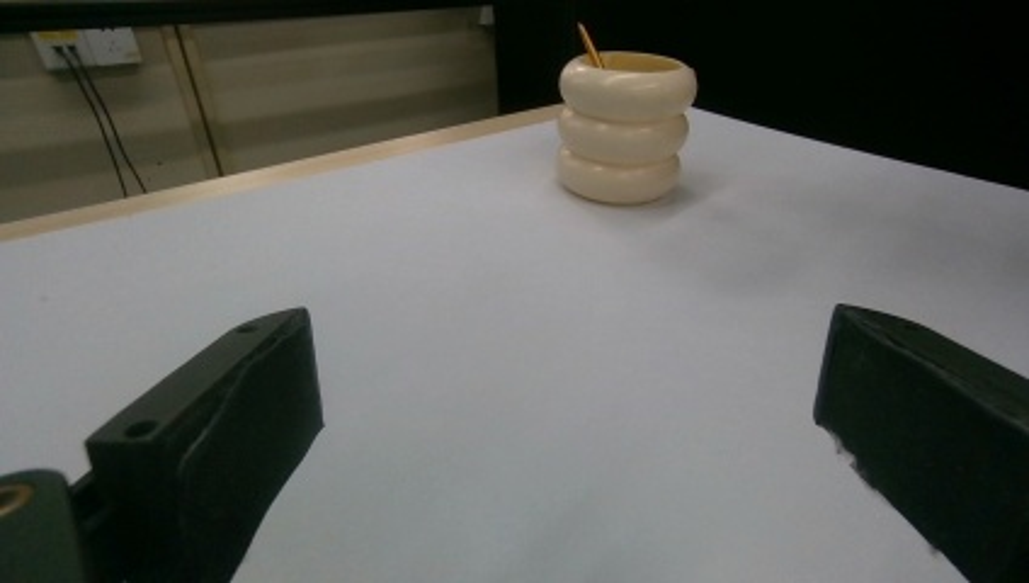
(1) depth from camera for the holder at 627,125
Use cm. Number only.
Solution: 38
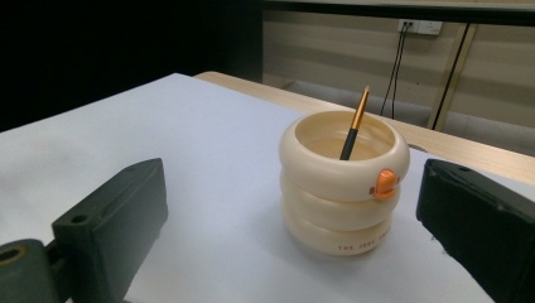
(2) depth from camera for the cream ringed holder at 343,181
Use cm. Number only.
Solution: 19
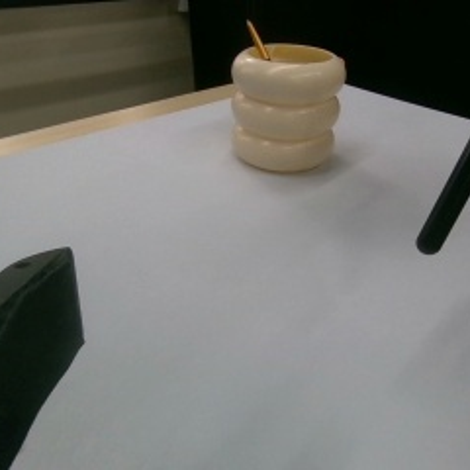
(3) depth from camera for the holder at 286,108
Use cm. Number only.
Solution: 37
